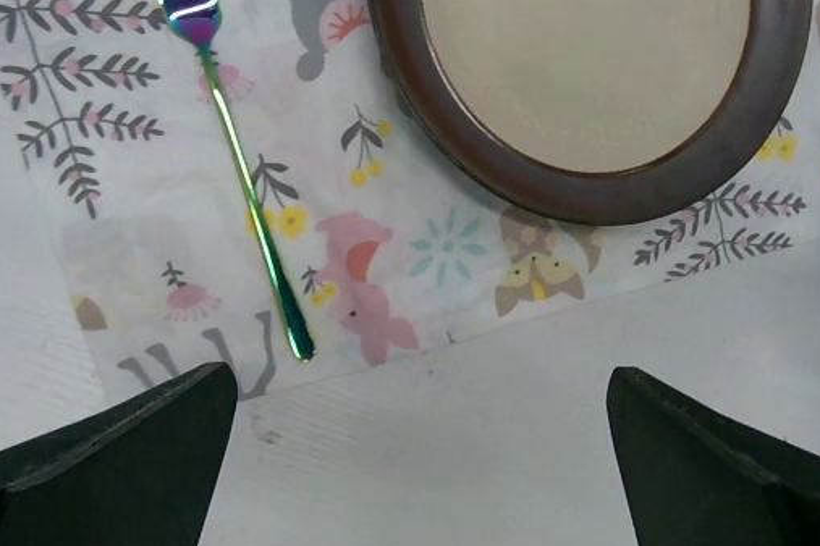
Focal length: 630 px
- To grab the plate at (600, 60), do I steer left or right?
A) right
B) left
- A) right
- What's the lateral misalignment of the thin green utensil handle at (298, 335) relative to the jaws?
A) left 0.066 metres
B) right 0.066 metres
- A) left 0.066 metres
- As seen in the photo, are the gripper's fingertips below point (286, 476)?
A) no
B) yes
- A) no
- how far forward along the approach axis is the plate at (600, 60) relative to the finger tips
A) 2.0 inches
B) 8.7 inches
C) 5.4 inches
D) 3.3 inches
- B) 8.7 inches
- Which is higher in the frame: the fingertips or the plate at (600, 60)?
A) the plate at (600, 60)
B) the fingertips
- A) the plate at (600, 60)
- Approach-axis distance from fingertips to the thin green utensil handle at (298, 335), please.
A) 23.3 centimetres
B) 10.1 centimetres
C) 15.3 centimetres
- B) 10.1 centimetres
